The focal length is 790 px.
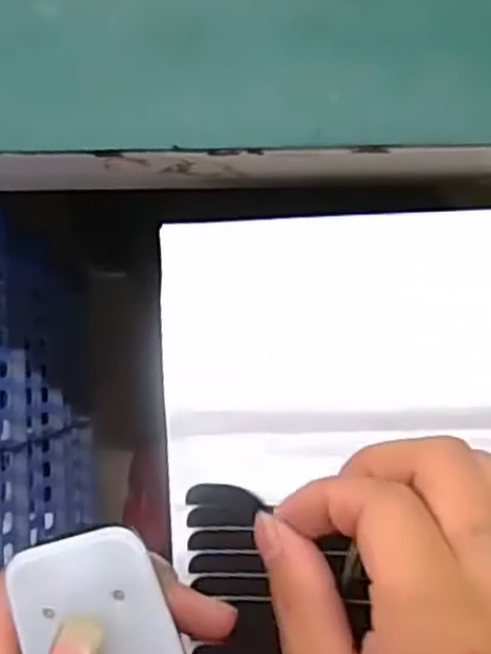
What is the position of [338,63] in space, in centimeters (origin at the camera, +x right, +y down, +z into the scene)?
(2.6, -7.8, 24.4)

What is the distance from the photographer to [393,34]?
0.803 feet

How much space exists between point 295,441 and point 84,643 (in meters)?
0.102

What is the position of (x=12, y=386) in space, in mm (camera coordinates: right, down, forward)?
(-146, 37, 475)

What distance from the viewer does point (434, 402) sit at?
0.277 meters

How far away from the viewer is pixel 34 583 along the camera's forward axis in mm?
216

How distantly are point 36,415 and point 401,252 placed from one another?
1.091 feet

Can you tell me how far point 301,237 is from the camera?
0.908 ft

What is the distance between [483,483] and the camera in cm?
24.4

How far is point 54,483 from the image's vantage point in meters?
0.592

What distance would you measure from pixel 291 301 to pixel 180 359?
0.044 metres

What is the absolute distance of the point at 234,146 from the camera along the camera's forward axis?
0.244 meters

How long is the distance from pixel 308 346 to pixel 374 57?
0.308 ft

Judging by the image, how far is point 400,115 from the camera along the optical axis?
0.248 m

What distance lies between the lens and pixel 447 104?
0.820 ft

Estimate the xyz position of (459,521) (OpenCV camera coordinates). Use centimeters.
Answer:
(5.8, 5.5, 23.1)
